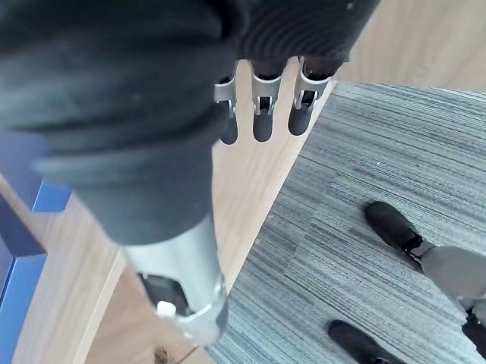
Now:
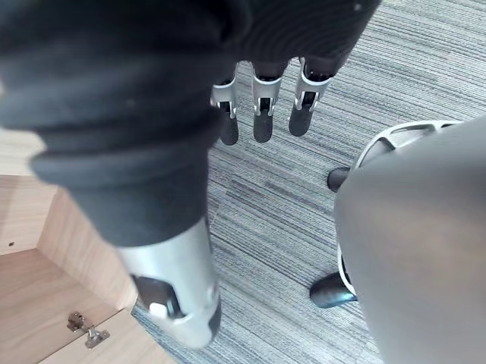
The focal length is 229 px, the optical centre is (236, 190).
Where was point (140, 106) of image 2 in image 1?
on the gripper
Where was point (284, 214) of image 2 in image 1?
[372, 265]
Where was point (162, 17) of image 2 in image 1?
on the gripper
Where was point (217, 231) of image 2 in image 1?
[294, 275]
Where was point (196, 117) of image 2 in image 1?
on the gripper
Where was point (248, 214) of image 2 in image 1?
[329, 261]
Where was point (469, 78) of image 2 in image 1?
out of view
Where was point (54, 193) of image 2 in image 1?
hidden
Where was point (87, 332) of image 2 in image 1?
out of view
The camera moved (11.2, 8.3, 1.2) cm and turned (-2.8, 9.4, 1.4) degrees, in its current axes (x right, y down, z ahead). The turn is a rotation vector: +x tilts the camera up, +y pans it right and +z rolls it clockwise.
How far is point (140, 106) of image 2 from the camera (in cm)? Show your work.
Same point in image 1: it moves with the camera, so can't triangulate
Estimated depth ≈ 4.0 cm
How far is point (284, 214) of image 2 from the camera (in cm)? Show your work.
Same point in image 1: (372, 265)
Lens distortion: small
Corrected for the turn = (372, 265) rotated by (2.8, -9.4, -1.4) degrees = (325, 245)
Parallax in x = 325 - 284 = 41 px
Pixels from centre = 325 - 236 = 89 px
Depth = (focal length * move right - pixels from centre * move ahead) / parallax = (229 * 11.2 - 89 * 1.2) / 41 = (2564.8 - 106.8) / 41 = 2458 / 41 = 60.0 cm
